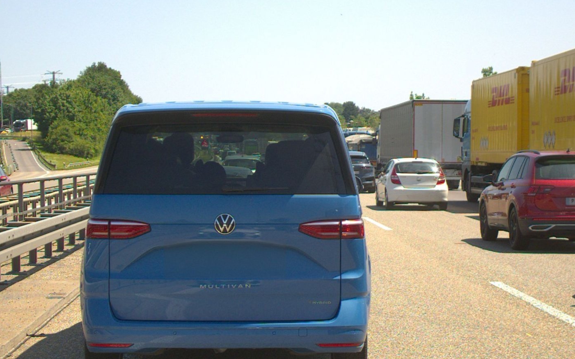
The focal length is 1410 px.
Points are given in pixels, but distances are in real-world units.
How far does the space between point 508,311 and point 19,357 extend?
534cm

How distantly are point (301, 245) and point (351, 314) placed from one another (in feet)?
1.75

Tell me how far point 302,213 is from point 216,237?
0.56m

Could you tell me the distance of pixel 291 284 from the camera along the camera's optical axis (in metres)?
8.74

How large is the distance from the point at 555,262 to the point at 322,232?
1203cm

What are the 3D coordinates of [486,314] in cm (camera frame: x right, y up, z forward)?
(191, -129, 1353)

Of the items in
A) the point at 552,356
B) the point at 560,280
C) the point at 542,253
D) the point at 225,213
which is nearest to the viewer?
the point at 225,213

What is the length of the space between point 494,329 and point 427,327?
0.60m

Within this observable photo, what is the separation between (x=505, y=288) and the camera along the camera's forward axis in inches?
645

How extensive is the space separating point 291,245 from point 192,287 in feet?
2.19

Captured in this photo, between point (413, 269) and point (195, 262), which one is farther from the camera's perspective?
point (413, 269)

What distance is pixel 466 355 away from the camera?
10.9 meters

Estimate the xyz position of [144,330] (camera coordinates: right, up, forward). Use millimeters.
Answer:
(-884, -931, 8710)

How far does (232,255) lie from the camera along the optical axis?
8819 mm

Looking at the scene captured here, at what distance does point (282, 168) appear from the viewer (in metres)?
8.81

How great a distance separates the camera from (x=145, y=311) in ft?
28.7

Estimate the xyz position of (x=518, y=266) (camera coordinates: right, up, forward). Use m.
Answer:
(3.21, -1.20, 19.56)

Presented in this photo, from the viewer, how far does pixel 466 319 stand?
13132mm

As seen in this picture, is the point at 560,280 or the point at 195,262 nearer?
the point at 195,262

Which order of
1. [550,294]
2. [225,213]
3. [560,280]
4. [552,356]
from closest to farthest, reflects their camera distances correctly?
[225,213], [552,356], [550,294], [560,280]

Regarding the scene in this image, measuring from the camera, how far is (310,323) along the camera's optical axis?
8769 millimetres

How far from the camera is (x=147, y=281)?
879cm

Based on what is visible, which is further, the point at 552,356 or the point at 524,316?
the point at 524,316
